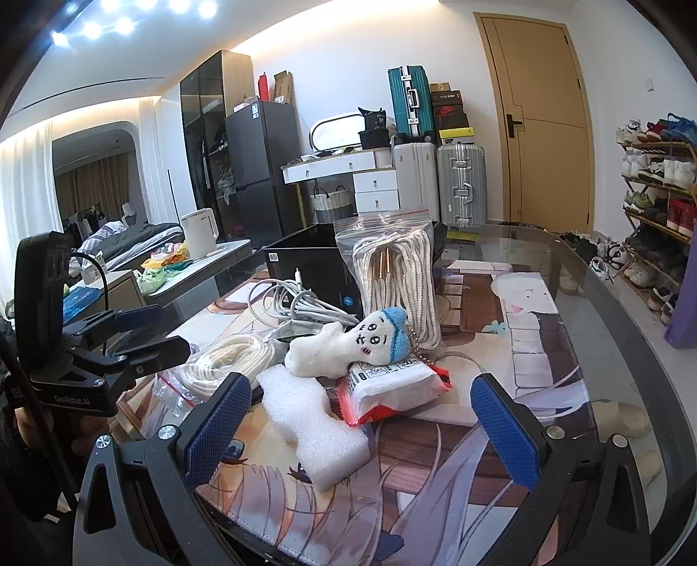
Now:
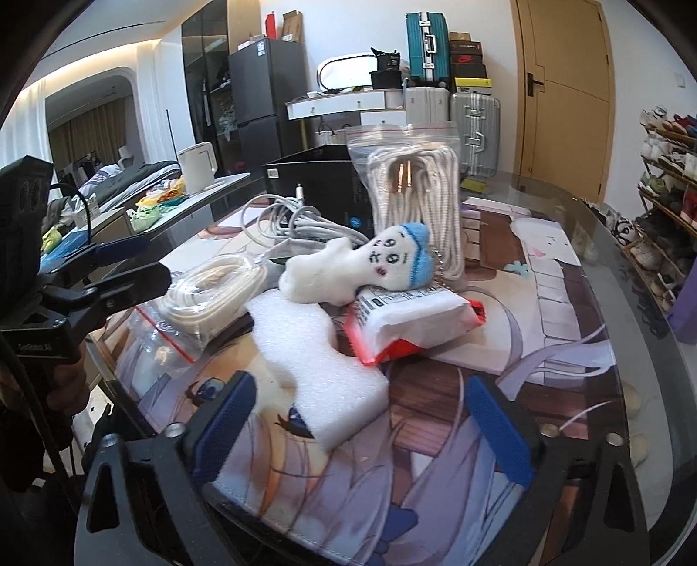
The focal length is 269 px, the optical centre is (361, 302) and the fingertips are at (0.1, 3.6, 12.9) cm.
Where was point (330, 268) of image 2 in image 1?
[326, 349]
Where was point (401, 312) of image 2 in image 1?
[379, 385]
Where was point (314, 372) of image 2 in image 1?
[311, 431]
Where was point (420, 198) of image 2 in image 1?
[399, 280]
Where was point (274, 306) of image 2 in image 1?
[280, 379]
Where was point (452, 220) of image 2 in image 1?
[427, 298]
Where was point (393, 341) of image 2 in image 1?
[374, 407]
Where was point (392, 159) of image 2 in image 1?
[372, 250]
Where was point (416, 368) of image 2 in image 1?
[398, 426]
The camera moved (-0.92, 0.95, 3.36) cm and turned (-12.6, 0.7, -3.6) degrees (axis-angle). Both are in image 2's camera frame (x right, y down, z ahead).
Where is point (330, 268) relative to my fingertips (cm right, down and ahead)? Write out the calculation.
Same point in image 1: (326, 349)
Lens distortion: too large to triangulate
Depth by eye ≈ 14.6 cm
Right of the camera = (x − centre x) × depth ÷ focal length = (330 − 361) × 14.6 ÷ 269 = -1.7 cm
Down from the camera = (y − centre y) × depth ÷ focal length = (268 − 302) × 14.6 ÷ 269 = -1.8 cm
From the fingertips = (right, down, depth) − fingertips = (-1.7, -1.8, 14.6) − (0.1, 3.6, 12.9) = (-1.8, -5.4, 1.7) cm
If I closed now, would that point be between the fingertips? no
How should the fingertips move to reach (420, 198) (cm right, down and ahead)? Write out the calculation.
Same point in image 1: (399, 280)
Lens distortion: too large to triangulate
Depth by eye ≈ 15.6 cm
Right of the camera ≈ 3.7 cm
Down from the camera ≈ -6.5 cm
From the fingertips = (right, down, depth) − fingertips = (3.7, -6.5, 15.6) − (0.1, 3.6, 12.9) = (3.6, -10.1, 2.7) cm
If I closed now, would that point be between the fingertips? no
